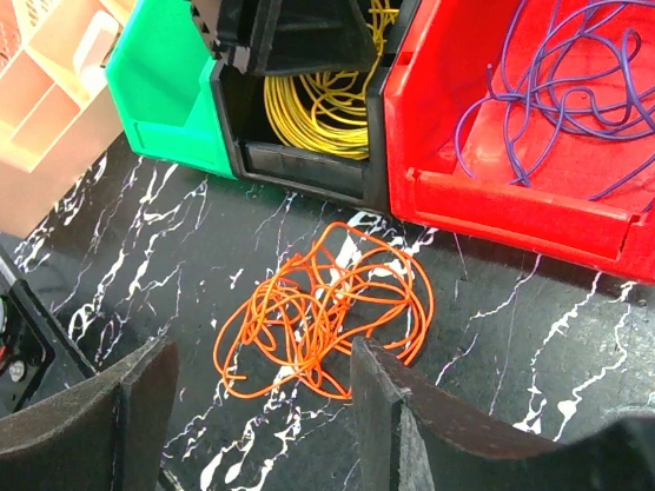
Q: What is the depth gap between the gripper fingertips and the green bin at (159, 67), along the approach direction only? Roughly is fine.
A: About 30 cm, forward only.
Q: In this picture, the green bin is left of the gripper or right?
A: I'm going with left.
